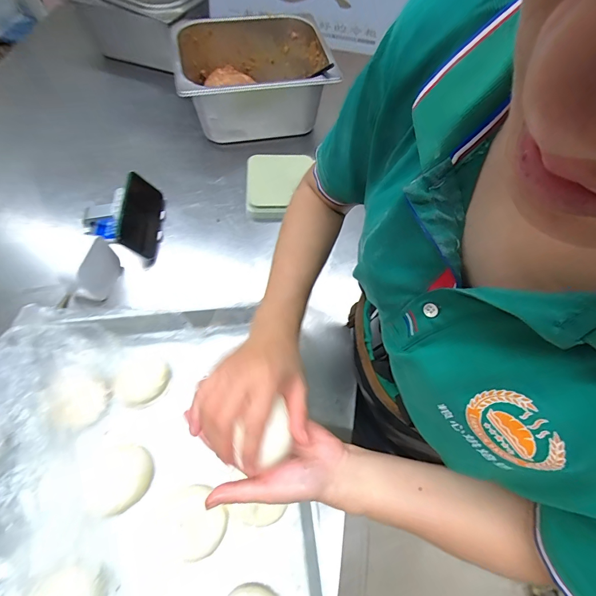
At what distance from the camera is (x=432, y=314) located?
252mm

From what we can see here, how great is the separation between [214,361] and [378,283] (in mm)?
365

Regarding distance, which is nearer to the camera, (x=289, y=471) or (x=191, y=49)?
(x=289, y=471)

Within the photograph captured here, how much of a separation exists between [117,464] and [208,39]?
34.67 inches

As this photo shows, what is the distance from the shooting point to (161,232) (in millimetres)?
669

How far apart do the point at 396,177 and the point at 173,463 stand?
1.551 ft

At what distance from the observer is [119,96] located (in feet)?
2.832

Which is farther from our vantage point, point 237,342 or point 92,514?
point 237,342

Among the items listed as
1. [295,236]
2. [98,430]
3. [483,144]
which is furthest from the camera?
[98,430]

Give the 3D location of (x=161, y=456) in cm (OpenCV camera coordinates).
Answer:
(-19.8, 22.8, 49.2)

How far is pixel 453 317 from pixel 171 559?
1.559 ft

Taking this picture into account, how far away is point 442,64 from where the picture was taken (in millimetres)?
221

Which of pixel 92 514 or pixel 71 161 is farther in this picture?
pixel 71 161

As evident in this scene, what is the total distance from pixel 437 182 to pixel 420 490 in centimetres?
26.5

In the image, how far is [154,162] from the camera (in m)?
0.772

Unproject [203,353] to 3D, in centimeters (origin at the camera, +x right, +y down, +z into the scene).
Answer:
(-15.5, 9.1, 56.2)

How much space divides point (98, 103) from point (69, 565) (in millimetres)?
951

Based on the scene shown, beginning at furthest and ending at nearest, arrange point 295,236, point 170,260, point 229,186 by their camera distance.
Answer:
point 229,186 → point 170,260 → point 295,236

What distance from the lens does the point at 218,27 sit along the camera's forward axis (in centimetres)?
78.5

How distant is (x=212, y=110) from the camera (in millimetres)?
699

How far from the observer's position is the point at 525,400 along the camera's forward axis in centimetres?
19.9

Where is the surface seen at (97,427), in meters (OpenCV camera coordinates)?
(-0.289, 0.187, 0.492)

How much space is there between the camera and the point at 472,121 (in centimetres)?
20.2
